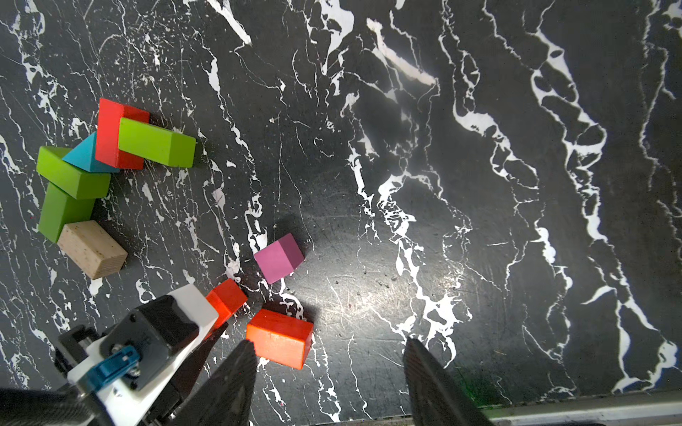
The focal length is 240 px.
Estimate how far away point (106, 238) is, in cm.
28.2
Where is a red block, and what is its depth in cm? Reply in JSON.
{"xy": [112, 111], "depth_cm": 23.1}
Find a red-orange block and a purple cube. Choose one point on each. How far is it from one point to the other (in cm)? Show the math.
Red-orange block: at (280, 334), depth ≈ 22.2 cm
Purple cube: at (280, 258), depth ≈ 21.0 cm
Offset in the image plane ≈ 6.8 cm
Depth offset = 22.2 - 21.0 = 1.2 cm
Total distance = √(offset in the image plane² + depth offset²) = √(6.8² + 1.2²) = 6.9 cm
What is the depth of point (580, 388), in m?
0.199
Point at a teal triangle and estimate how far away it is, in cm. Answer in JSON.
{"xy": [81, 156], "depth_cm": 24.5}
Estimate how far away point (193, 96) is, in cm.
24.1
